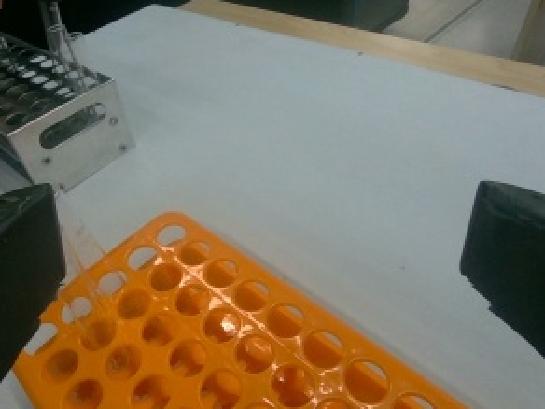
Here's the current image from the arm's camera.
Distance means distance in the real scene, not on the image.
distance point (153, 337) to point (133, 215):
0.14 metres
d(point (12, 344), point (336, 165)):
0.31 metres
point (336, 165) depth (from camera):
0.35 metres
point (517, 344) distance to camera:
0.24 metres
